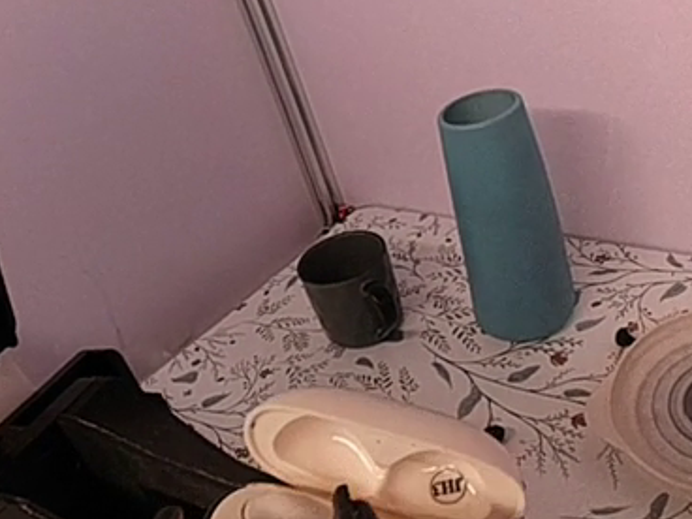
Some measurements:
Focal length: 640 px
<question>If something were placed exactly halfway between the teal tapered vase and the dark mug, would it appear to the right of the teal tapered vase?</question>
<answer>no</answer>
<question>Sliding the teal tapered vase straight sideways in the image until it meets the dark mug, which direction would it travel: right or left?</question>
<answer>left</answer>
